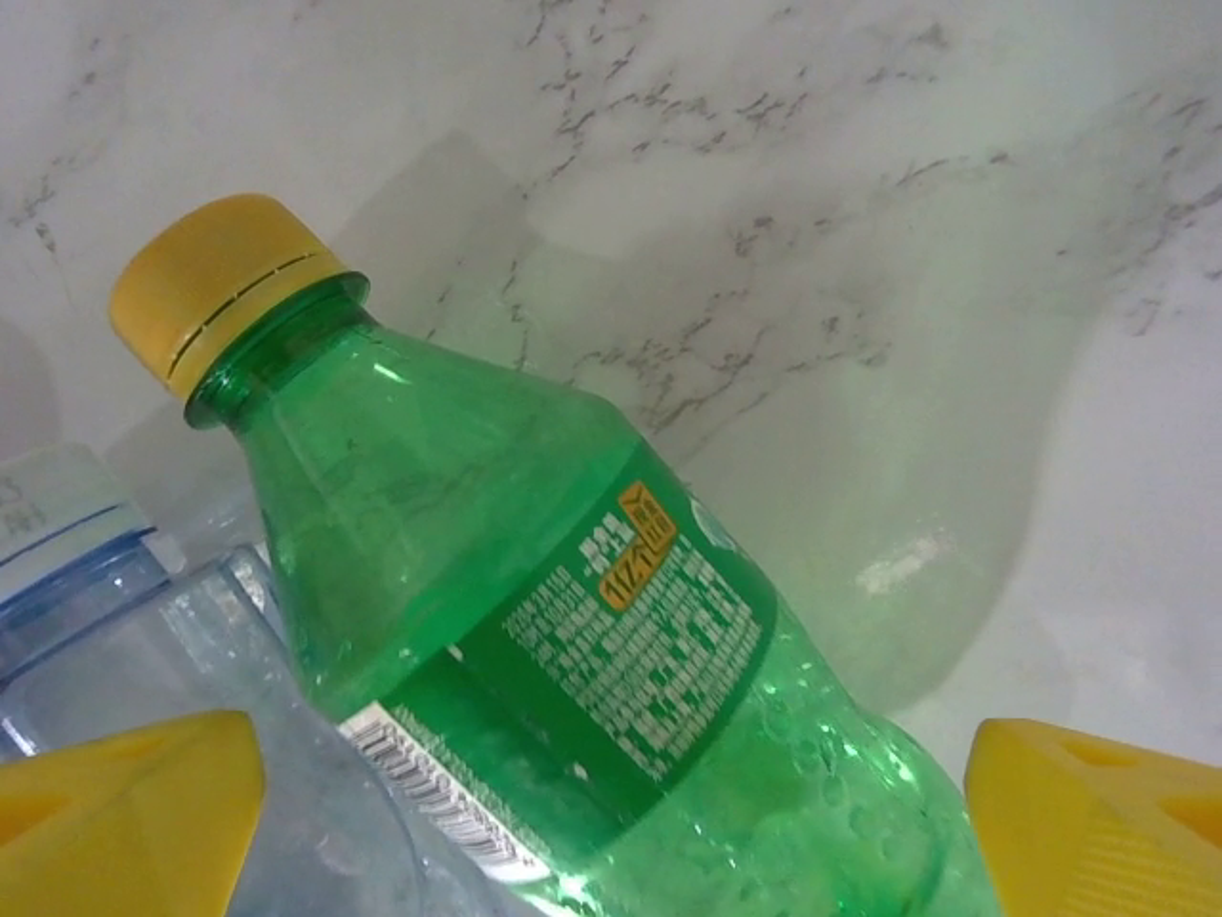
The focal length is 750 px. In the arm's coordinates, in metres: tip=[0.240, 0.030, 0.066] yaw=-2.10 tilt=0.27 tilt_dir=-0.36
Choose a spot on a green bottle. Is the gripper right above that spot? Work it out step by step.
Green bottle: at (571, 650)
Where the gripper would land: (615, 754)
Gap right in the picture ≈ -0.005 m
Gap up in the picture ≈ 0.015 m
Picture right, in the arm's axes = (cos(yaw), sin(yaw)) = (cos(-2.10), sin(-2.10)) = (-0.505, -0.863)
Picture up, in the arm's axes = (-sin(yaw), cos(yaw)) = (0.863, -0.505)
Move = gap right * picture right + gap up * picture up = -0.005 * (-0.505, -0.863) + 0.015 * (0.863, -0.505) = (0.015, -0.003) m
Goal = tip + move = (0.240, 0.030) + (0.015, -0.003) = (0.255, 0.027) m
Length of the move = sqrt(0.015^2 + (-0.003)^2) = 0.015 m
Lined up (within 0.02 m)? 0.015 < 0.02, so yes
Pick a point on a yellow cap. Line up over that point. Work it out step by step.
Yellow cap: at (220, 279)
Where the gripper would land: (615, 754)
Gap right in the picture ≈ -0.050 m
Gap up in the picture ≈ 0.059 m
Picture right, in the arm's axes = (cos(yaw), sin(yaw)) = (cos(-2.10), sin(-2.10)) = (-0.505, -0.863)
Picture up, in the arm's axes = (-sin(yaw), cos(yaw)) = (0.863, -0.505)
Move = gap right * picture right + gap up * picture up = -0.050 * (-0.505, -0.863) + 0.059 * (0.863, -0.505) = (0.076, 0.013) m
Goal = tip + move = (0.240, 0.030) + (0.076, 0.013) = (0.316, 0.043) m
Length of the move = sqrt(0.076^2 + 0.013^2) = 0.077 m
Lined up already (within 0.02 m)? 0.077 >= 0.02, so no
